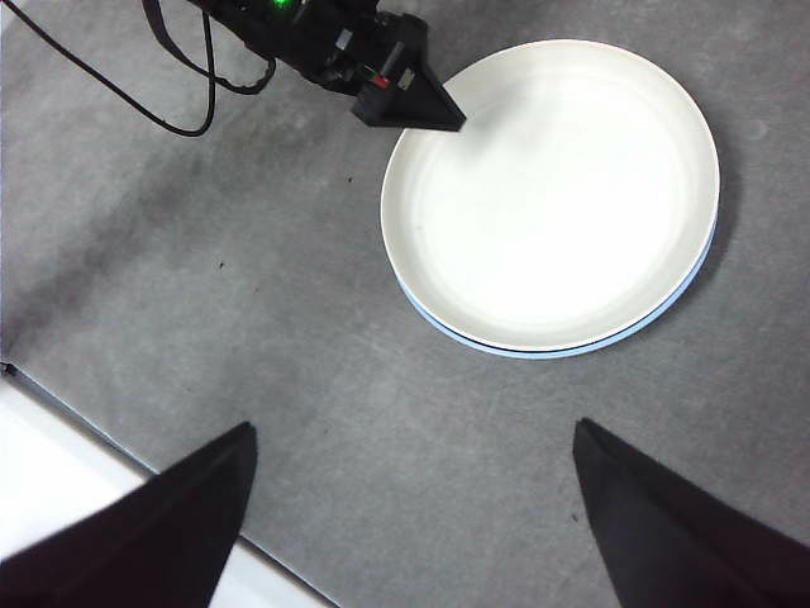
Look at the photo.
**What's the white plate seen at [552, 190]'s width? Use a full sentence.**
The white plate seen at [552, 190] is approximately 8.2 inches in width.

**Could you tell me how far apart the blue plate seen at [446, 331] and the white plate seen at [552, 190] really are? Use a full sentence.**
The distance of the blue plate seen at [446, 331] from the white plate seen at [552, 190] is about 4.7 inches.

